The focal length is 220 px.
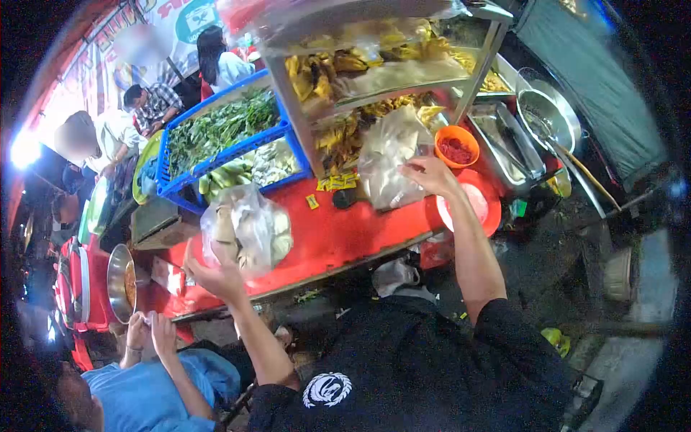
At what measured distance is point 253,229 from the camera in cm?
48.0

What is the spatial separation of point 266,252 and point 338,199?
24.6 centimetres

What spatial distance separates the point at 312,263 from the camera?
61.2 centimetres

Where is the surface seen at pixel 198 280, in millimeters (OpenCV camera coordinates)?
(-284, 108, 338)

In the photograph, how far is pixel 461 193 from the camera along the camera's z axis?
0.393 meters

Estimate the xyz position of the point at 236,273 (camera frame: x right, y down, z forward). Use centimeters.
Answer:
(-19.9, 9.0, 34.9)

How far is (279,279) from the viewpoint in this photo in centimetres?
61.3

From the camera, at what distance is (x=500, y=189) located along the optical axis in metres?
0.607

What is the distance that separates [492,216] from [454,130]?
30.8cm

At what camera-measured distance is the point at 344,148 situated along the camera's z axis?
62.1 centimetres

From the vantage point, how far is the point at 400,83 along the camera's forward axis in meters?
0.445

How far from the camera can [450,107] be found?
0.703 metres

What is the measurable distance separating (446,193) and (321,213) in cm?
35.5

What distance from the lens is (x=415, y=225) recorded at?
0.623 metres

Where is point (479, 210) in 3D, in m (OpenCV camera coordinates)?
(0.390, -0.038, 0.580)

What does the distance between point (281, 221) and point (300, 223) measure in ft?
0.228

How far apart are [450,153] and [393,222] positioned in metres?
0.295
